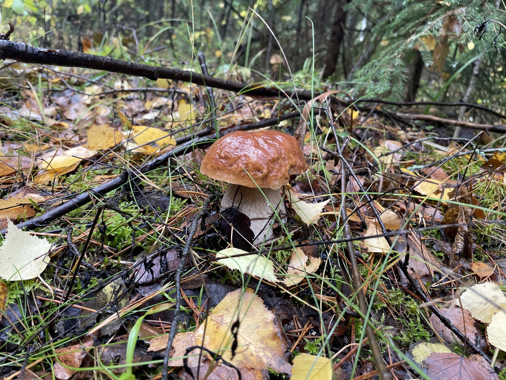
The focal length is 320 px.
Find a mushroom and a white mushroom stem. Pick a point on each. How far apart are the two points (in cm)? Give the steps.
Mushroom: at (255, 174), depth ≈ 23.5 cm
White mushroom stem: at (256, 208), depth ≈ 27.2 cm
Difference in the image plane ≈ 2.7 cm
Depth difference = 27.2 - 23.5 = 3.7 cm
Straight-line distance = √(difference in the image plane² + depth difference²) = √(2.7² + 3.7²) = 4.6 cm
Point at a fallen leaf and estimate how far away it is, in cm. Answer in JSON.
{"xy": [249, 334], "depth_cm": 19.3}
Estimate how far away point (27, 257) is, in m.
0.218
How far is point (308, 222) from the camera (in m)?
0.260
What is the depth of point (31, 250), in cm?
22.0
